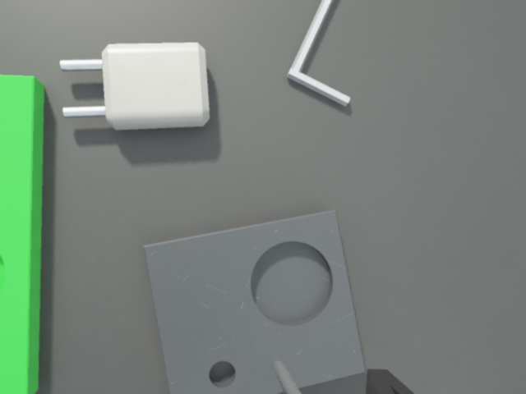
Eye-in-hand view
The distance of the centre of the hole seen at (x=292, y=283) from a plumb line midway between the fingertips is 0.042 m.
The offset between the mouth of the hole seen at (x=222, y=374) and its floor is 0.006 m.
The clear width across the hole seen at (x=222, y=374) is 0.011 m.
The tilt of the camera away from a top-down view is 9 degrees.
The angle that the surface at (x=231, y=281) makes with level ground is 0 degrees.
